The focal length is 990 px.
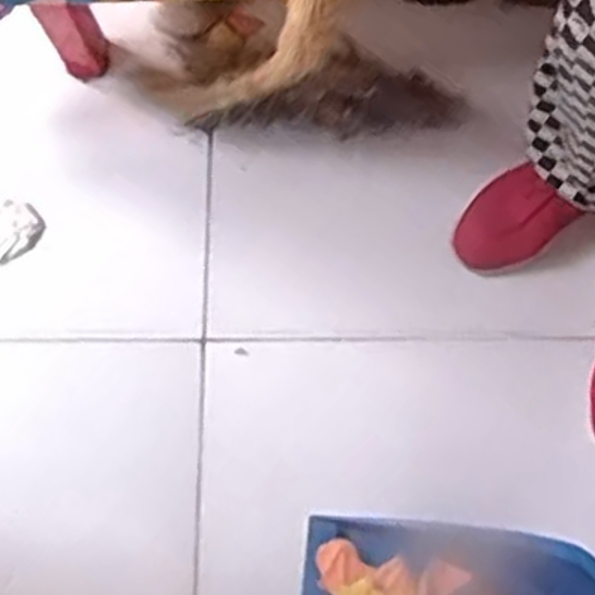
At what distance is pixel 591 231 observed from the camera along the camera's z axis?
108.9 cm

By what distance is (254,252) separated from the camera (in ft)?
3.899

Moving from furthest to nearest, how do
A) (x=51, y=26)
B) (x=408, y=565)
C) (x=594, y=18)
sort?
(x=51, y=26), (x=408, y=565), (x=594, y=18)

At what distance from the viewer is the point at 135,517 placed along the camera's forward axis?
1062 millimetres

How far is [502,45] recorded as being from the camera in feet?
3.916

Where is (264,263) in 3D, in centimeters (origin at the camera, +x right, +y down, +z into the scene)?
(-4.0, -4.2, 120.0)

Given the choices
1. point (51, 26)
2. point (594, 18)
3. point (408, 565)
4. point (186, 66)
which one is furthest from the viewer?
point (186, 66)

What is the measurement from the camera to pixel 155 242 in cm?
112.2

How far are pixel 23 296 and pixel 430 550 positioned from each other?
533 mm

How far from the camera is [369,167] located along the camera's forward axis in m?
1.230

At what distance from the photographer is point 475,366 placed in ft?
3.676

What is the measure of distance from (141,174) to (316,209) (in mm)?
222

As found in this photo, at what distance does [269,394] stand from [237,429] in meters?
0.051

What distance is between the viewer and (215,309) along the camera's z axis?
46.31 inches

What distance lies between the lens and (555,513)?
1.056 metres

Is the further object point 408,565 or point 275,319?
point 275,319

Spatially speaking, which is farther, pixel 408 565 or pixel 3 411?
pixel 3 411

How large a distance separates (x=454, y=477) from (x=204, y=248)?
375 millimetres

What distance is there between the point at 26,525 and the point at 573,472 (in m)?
0.585

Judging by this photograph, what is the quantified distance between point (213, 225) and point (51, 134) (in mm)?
220

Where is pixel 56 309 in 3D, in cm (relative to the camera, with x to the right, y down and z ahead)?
(-27.1, 1.3, 110.9)

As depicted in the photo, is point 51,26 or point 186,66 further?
point 186,66

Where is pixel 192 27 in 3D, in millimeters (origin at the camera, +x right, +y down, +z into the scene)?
(-125, -322, 1166)
